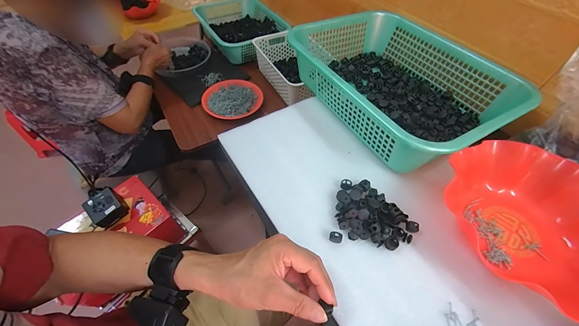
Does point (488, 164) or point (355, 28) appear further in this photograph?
point (355, 28)

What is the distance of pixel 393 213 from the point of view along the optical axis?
0.335 m

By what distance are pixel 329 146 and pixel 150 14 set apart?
3.848 ft

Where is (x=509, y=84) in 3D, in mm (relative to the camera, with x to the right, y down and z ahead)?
(387, -138, 430)

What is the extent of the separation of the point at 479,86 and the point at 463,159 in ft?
0.665

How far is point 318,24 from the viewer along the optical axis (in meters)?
0.524

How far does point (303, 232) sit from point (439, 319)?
0.612 ft

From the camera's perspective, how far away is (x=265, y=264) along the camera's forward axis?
254 millimetres

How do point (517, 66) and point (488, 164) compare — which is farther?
point (517, 66)

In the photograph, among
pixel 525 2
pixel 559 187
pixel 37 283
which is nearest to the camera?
pixel 37 283

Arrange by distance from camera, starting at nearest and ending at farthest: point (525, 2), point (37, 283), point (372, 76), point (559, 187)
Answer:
point (37, 283) → point (559, 187) → point (525, 2) → point (372, 76)

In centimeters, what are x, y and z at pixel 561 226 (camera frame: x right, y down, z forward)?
(37.6, 8.8, 33.8)

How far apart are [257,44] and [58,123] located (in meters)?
0.646

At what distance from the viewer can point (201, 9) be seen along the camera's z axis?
109.5cm

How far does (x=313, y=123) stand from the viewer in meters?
0.465

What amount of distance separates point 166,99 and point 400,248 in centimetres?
75.8

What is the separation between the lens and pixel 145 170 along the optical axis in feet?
2.883

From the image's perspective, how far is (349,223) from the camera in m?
0.342

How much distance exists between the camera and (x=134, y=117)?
686 millimetres

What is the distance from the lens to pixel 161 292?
0.275m

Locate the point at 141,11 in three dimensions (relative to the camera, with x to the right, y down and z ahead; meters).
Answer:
(-0.646, -0.662, 1.066)

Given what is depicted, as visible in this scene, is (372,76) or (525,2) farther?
(372,76)

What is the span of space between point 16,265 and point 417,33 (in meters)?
0.739
